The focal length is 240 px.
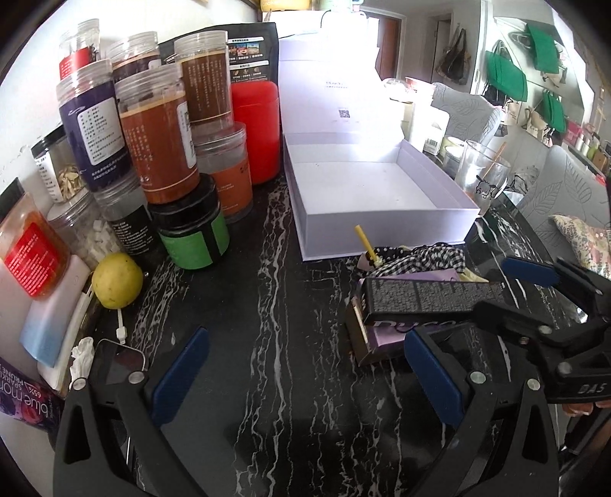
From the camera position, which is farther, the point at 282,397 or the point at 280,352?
the point at 280,352

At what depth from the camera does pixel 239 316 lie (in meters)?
0.196

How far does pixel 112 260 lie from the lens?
0.555 feet

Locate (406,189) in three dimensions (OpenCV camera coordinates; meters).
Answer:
(0.163, -0.111, 0.339)

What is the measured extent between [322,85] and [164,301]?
0.444 metres

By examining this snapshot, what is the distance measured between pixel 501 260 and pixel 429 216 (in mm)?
158

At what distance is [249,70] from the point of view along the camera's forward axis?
297mm

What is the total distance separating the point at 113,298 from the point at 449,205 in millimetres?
419

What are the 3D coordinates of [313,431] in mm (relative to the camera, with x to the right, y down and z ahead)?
(7, 123, 135)

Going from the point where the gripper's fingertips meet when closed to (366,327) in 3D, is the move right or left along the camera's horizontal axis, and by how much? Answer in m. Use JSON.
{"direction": "right", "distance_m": 0.041}

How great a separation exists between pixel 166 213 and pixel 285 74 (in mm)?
381

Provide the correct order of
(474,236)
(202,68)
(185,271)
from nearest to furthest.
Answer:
(202,68)
(185,271)
(474,236)

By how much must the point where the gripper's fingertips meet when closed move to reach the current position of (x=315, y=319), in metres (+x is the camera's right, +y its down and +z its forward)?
(0.010, 0.017, 0.067)

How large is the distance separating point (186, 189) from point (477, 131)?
79.0 centimetres

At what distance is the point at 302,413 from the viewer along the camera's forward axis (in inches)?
5.65

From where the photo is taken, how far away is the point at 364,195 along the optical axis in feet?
1.049

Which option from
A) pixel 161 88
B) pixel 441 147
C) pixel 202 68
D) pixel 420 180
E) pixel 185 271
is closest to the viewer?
pixel 161 88

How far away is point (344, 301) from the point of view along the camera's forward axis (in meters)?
0.209

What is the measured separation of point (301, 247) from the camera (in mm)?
248

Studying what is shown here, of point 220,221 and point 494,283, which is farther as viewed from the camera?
point 220,221

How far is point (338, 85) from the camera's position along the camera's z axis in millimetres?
363

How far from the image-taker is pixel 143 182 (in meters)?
0.158

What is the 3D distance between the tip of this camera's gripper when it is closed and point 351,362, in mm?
73

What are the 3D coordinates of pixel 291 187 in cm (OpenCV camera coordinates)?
(-1.7, -9.6, 30.3)

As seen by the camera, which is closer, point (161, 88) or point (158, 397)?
point (158, 397)

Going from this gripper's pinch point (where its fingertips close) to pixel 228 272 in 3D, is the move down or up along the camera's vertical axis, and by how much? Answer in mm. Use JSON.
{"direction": "up", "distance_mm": 21}
